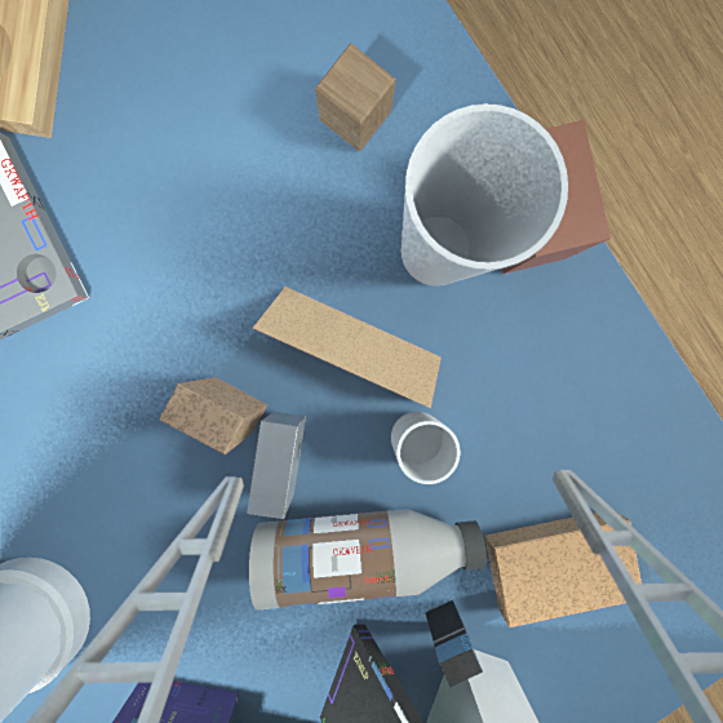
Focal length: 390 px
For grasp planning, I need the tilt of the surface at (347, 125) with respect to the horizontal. around 90 deg
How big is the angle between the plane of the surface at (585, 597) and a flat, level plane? around 0 deg
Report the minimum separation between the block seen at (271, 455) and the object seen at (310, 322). around 0.045 m
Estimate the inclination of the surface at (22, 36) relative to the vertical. around 90 deg
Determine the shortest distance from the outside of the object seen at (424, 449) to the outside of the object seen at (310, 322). around 0.007 m
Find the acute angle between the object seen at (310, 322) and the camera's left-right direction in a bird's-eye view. around 24 deg
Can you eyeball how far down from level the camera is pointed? around 88 deg
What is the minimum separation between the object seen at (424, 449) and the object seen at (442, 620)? around 0.107 m
